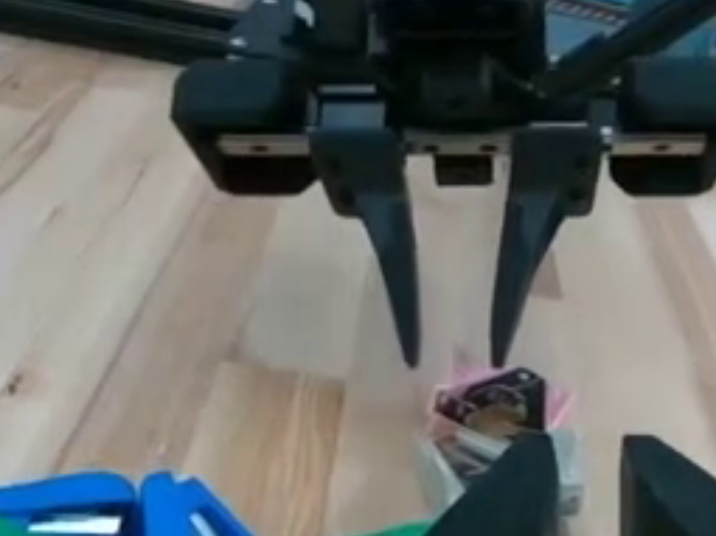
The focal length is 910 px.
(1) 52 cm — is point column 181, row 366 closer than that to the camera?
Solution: Yes
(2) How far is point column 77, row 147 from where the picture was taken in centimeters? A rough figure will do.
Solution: 46
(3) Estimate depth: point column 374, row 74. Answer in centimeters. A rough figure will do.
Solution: 31
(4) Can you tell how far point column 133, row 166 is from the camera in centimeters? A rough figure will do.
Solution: 45
